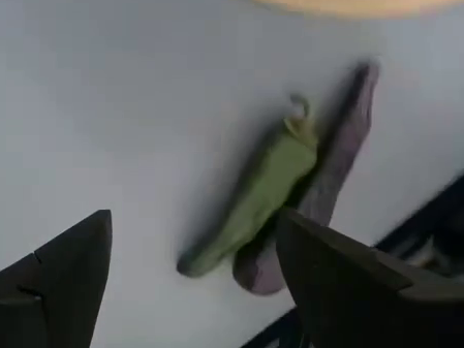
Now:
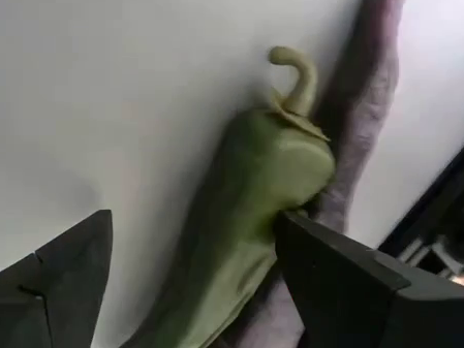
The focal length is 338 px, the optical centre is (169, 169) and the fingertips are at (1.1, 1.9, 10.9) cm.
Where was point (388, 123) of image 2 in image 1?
[366, 144]
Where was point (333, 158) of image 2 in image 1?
[320, 156]
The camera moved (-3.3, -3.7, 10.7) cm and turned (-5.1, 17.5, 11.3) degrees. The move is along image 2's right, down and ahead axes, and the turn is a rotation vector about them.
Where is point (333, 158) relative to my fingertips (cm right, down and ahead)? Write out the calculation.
Same point in image 1: (320, 156)
Lens distortion: small
With the camera's turn undone = (320, 156) rotated by (5.1, -17.5, -11.3) degrees = (202, 110)
Shift in x = 202 - 333 = -131 px
Pixels from centre = 202 - 169 = 33 px
Depth = (focal length * move right - pixels from centre * move ahead) / shift = (338 * (-3.3) - 33 * 10.7) / (-131) = (-1115.4 - 353.1) / (-131) = -1468.5 / (-131) = 11.2 cm
Right of the camera = (x - centre x) * depth / focal length = (333 - 169) * 11.2 / 338 = 5.4 cm
Down from the camera = (y - centre y) * depth / focal length = (158 - 169) * 11.2 / 338 = -0.4 cm
Offset = (right, down, depth) - fingertips = (5.4, -0.4, 11.2) - (1.1, 1.9, 10.9) = (4.3, -2.3, 0.3) cm
Between the fingers? no
